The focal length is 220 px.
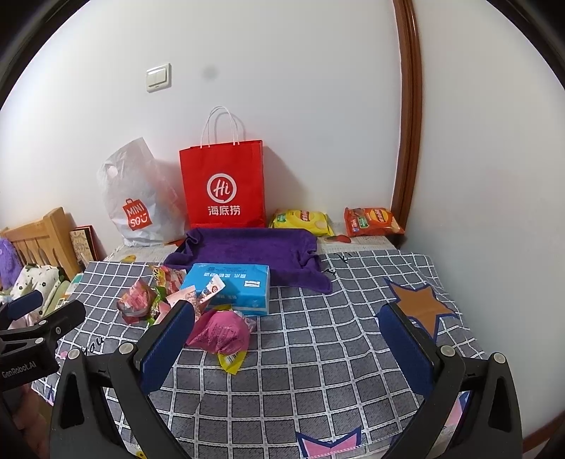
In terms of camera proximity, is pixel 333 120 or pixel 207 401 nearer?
pixel 207 401

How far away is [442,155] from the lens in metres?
0.461

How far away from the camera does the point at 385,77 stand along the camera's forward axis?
49.9cm

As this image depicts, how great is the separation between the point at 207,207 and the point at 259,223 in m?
0.156

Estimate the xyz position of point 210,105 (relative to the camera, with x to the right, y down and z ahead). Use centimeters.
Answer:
(-22.4, -40.0, 53.0)

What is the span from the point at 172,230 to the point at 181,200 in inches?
4.48

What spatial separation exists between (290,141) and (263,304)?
1.584 ft

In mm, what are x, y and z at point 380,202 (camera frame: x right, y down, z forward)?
(338, -136, 727)

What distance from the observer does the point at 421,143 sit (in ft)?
1.809

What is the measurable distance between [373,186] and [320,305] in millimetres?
495

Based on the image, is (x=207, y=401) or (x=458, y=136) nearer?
(x=207, y=401)

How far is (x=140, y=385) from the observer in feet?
0.154

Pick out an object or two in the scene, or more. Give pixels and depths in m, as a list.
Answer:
- purple towel [247, 252]: 0.552 m
- yellow packet [302, 221]: 0.648 m
- pink packet [221, 330]: 0.265 m

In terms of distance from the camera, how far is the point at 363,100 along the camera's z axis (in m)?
0.546

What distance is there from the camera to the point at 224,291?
34.5 cm

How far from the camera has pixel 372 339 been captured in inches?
12.07

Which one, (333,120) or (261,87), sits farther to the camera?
(333,120)

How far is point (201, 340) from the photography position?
0.260m
